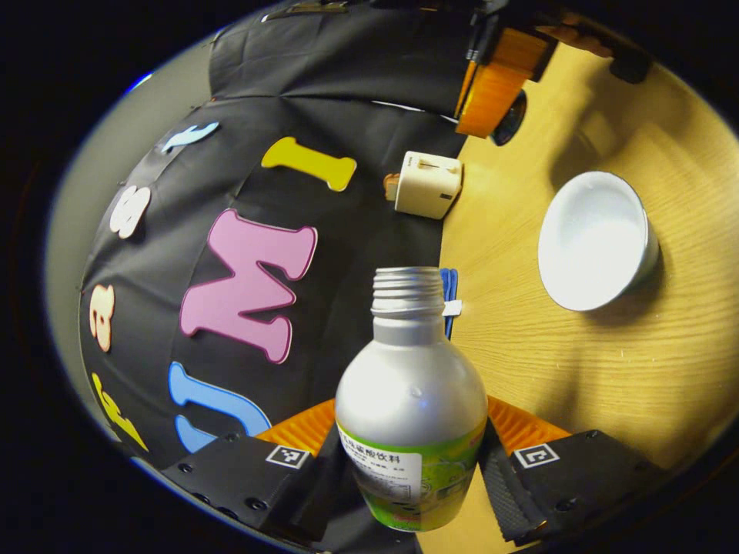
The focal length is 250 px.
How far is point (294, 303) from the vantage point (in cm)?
52.0

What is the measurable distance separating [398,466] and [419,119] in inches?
29.49

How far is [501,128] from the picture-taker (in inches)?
4.61

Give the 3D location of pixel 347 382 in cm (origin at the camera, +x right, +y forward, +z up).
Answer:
(-1.0, 8.9, -4.7)

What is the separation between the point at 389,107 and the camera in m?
0.530

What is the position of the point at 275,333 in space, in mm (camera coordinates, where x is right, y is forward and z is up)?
(-206, 490, -134)

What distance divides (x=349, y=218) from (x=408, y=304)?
538mm

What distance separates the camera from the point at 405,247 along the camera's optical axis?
601 millimetres

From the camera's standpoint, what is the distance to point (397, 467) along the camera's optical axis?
65 mm

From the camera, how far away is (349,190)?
23.31 inches

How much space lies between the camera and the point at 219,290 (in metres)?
0.504

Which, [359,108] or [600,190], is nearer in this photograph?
[600,190]

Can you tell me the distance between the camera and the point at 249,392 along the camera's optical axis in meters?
0.452

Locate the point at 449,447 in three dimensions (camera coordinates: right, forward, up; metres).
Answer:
(0.025, 0.064, -0.069)

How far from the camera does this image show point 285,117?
0.530 m

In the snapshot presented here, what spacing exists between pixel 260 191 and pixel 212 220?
0.160 meters

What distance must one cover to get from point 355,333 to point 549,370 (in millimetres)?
423

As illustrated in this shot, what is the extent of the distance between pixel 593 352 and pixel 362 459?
0.151m

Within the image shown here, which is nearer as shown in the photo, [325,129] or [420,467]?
[420,467]

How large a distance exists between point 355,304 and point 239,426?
0.457 m

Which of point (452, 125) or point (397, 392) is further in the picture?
point (452, 125)
